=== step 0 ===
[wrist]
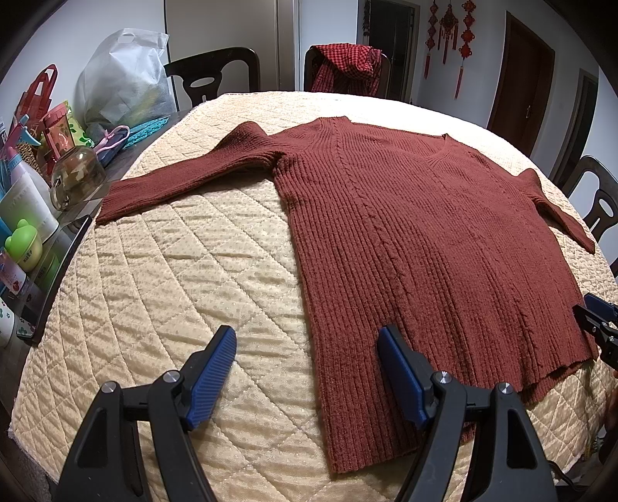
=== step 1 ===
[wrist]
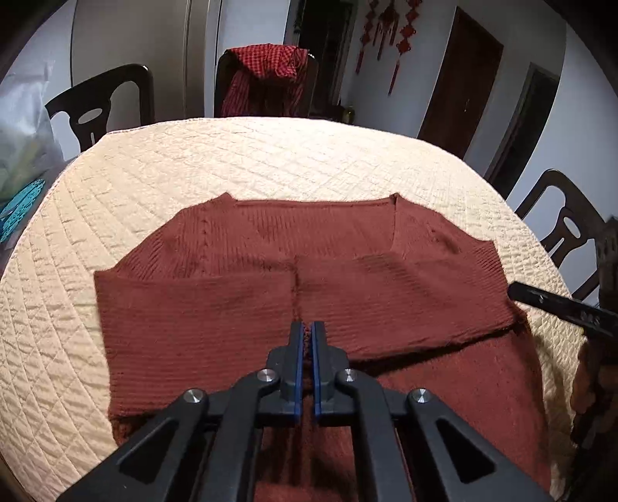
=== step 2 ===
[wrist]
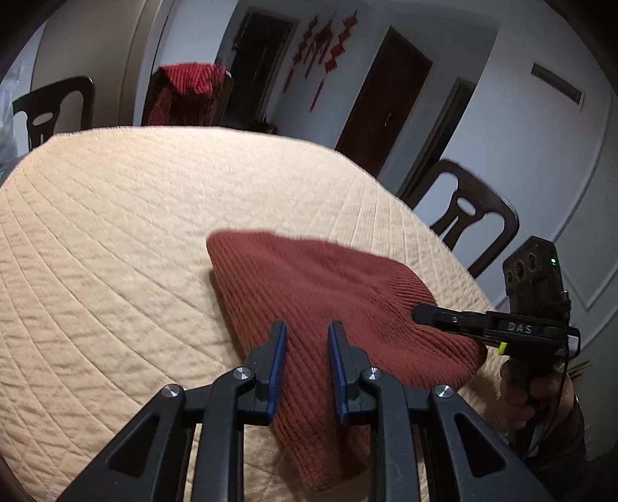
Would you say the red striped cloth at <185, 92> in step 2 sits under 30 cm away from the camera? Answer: No
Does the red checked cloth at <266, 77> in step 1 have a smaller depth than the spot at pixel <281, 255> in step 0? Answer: No
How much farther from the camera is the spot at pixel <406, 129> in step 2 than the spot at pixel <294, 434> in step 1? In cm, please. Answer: 235.7 cm
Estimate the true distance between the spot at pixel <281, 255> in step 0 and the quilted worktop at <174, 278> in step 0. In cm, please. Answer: 7.4 cm
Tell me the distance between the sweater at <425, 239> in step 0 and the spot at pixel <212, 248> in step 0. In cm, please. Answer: 14.9 cm
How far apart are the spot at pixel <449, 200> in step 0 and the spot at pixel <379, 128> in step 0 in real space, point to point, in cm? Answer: 20.1 cm
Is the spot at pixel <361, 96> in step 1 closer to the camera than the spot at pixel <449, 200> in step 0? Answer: No
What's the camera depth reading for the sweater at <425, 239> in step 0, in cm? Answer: 15.0 cm
